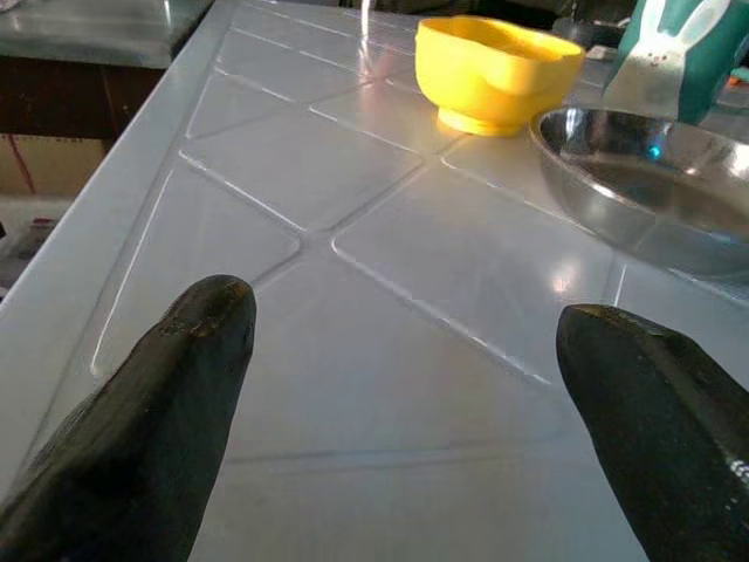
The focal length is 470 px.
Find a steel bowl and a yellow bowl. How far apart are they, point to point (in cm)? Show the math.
Steel bowl: at (691, 170), depth: about 27.4 cm
Yellow bowl: at (493, 73), depth: about 26.0 cm
Difference across the image: about 13.0 cm
Depth difference = 27.4 - 26.0 = 1.4 cm
Distance = sqrt(difference across the image^2 + depth difference^2) = sqrt(13.0^2 + 1.4^2) = 13.1 cm
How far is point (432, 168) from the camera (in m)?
0.261
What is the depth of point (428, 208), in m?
0.223
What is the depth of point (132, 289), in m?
0.151
